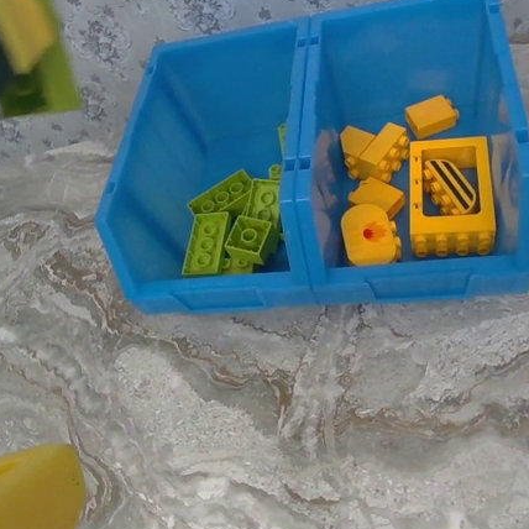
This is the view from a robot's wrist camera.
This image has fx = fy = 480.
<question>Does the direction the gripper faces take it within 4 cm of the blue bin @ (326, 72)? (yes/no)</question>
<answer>No.</answer>
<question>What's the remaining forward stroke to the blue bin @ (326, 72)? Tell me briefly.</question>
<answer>Approx. 37.7 cm.</answer>
